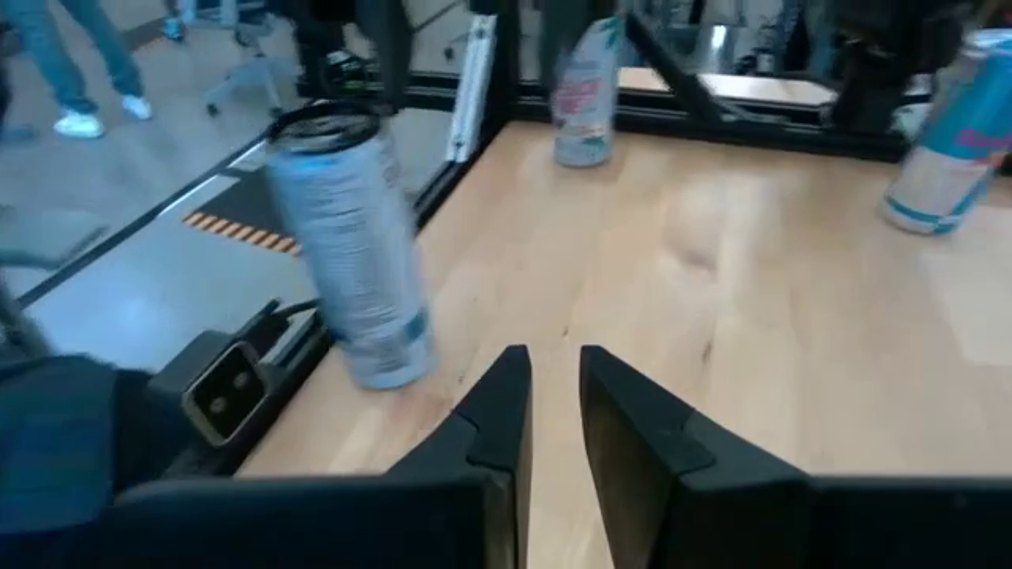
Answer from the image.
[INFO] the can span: 159 mm.
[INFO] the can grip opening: 55 mm.
